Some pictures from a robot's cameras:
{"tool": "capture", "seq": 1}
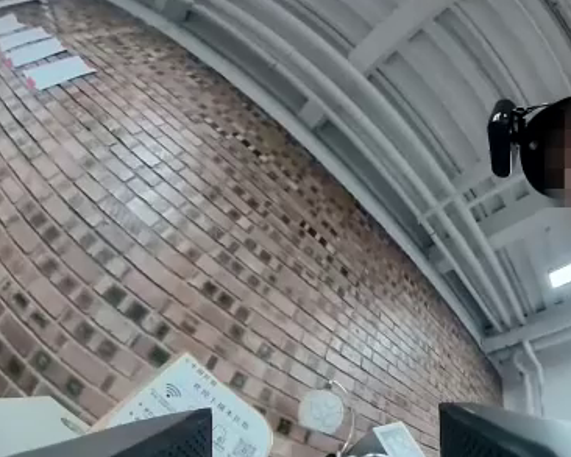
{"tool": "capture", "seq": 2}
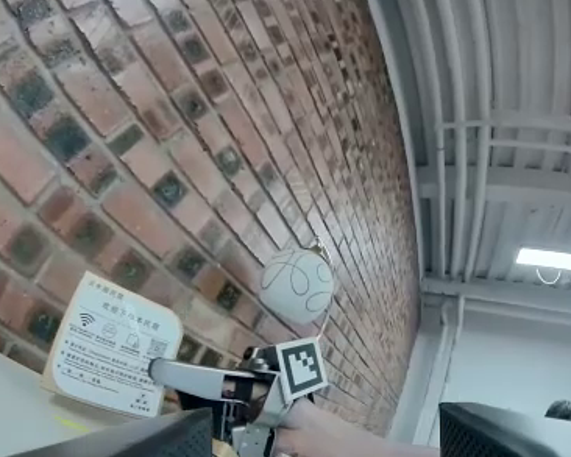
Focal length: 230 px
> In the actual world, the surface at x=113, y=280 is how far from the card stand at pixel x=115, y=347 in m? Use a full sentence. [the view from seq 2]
The segment joining the surface at x=113, y=280 and the card stand at pixel x=115, y=347 has a length of 0.120 m.
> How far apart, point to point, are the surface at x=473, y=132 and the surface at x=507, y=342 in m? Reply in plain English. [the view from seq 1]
Straight-line distance, the surface at x=473, y=132 to the surface at x=507, y=342: 2.100 m.
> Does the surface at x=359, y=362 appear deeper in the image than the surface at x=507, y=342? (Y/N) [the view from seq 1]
N
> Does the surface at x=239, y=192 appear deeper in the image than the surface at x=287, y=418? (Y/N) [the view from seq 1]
Y
